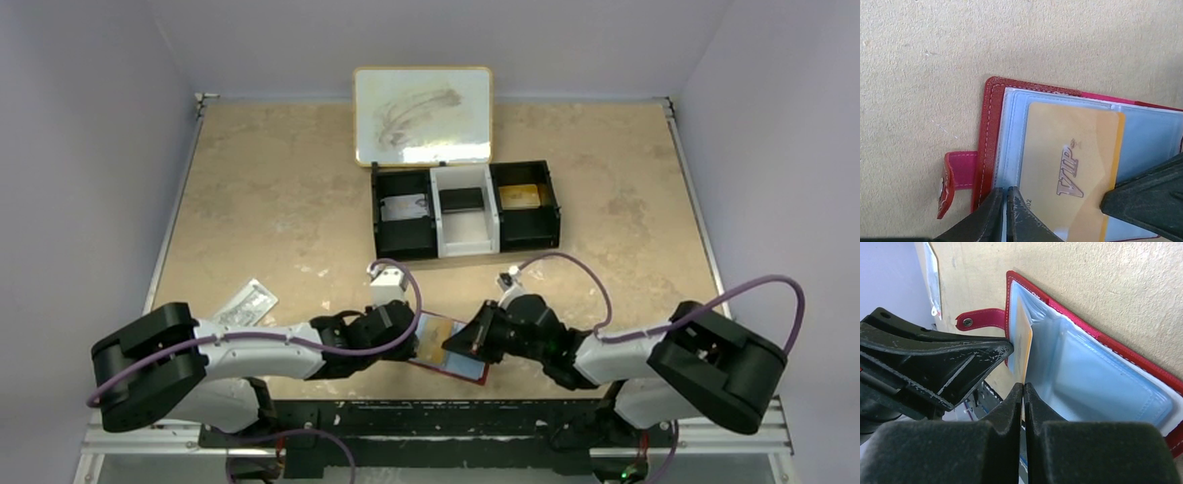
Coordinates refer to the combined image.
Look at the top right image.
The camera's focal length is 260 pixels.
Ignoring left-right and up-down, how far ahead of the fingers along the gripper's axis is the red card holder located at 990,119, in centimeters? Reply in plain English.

In the gripper's forward direction, the gap from the tips to the red card holder located at 990,119 measures 2.5 cm.

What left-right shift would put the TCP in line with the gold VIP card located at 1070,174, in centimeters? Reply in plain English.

Relative to the jaws, the side-to-side position of the gold VIP card located at 1070,174 is 3.9 cm right.

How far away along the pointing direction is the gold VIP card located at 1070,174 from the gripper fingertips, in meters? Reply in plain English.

Only counting the approach direction, the gold VIP card located at 1070,174 is forward of the fingertip plane by 0.012 m.

